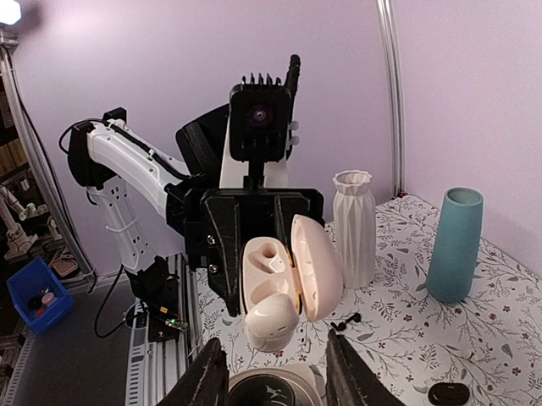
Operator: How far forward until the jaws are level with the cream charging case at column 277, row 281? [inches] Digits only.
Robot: 1.1
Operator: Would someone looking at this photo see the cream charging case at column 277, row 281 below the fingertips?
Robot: no
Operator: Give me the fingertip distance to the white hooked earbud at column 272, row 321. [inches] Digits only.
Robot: 0.6
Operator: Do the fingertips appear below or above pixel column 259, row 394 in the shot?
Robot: above
